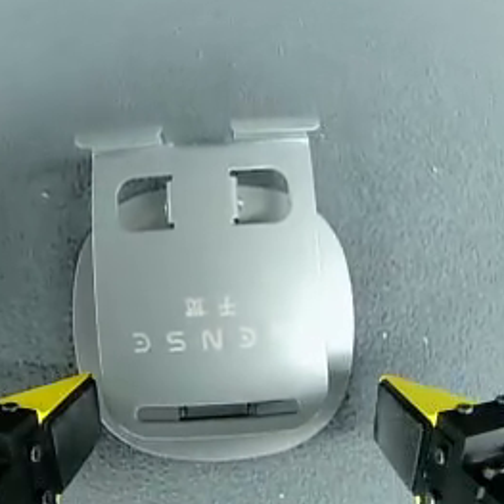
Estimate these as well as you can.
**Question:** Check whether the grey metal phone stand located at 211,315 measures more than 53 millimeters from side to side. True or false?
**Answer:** true

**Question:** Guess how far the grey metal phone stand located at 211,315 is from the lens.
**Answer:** 98 millimeters

